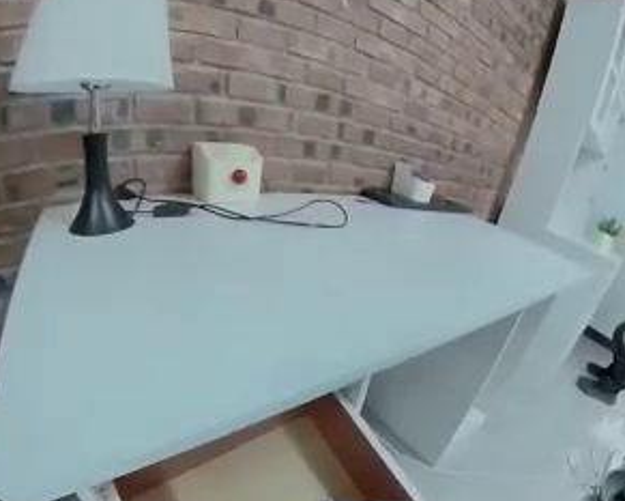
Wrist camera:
Q1. I'd like to know the distance between the spot at pixel (460, 110) and the spot at pixel (63, 272). Use millimeters. Don't use digits.
A1. One thousand two hundred forty-six millimetres.

Q2. Of the spot at pixel (99, 252) and the spot at pixel (293, 162), which lies nearer to the camera?
A2. The spot at pixel (99, 252).

Q3. I'm trying to figure out if the spot at pixel (460, 110) or the spot at pixel (237, 59) is closer to the camera. Which?
A3. The spot at pixel (237, 59).

Q4. what depth is the spot at pixel (415, 168) at
Use millimeters. Don't use digits.
A4. One thousand one hundred four millimetres.

